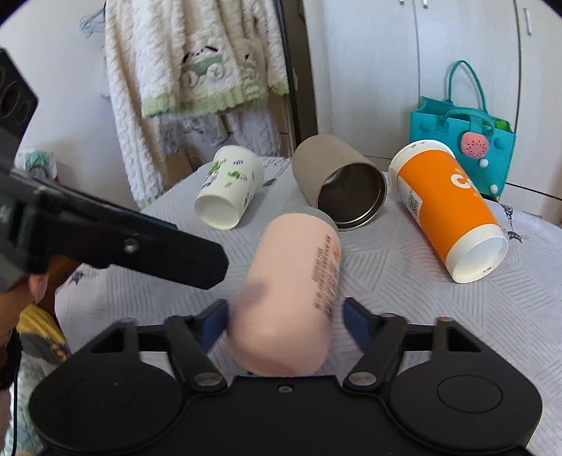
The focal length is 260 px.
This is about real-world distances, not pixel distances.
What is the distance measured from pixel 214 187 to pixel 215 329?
179 mm

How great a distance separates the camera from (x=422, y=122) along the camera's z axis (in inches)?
20.98

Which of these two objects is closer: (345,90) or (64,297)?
(64,297)

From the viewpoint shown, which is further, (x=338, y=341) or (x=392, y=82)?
(x=392, y=82)

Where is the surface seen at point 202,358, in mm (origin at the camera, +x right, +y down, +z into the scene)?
(-22, 31, 65)

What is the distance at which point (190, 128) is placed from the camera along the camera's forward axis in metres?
1.18

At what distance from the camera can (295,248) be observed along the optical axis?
0.15 metres

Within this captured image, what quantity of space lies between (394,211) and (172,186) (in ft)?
2.87

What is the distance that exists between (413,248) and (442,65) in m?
0.71

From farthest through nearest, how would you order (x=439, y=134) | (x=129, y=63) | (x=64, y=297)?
(x=129, y=63)
(x=439, y=134)
(x=64, y=297)

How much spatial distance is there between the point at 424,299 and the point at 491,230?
0.08 m

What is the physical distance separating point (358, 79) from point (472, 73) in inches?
14.62

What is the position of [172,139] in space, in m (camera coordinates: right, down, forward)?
(-0.605, -0.582, 1.261)

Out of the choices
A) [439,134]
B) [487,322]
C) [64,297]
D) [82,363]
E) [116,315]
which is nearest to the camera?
[82,363]

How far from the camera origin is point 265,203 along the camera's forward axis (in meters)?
0.32

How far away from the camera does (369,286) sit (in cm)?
20.3

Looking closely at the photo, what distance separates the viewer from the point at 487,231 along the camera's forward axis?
15.3cm

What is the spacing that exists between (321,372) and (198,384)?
4.72 inches

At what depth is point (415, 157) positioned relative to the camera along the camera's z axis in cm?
22.9

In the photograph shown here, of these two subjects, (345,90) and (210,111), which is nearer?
(210,111)

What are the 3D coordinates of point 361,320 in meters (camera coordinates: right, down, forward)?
(0.032, 0.031, 0.101)

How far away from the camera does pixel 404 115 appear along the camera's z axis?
696mm

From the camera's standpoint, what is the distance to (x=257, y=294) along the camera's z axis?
0.13 m
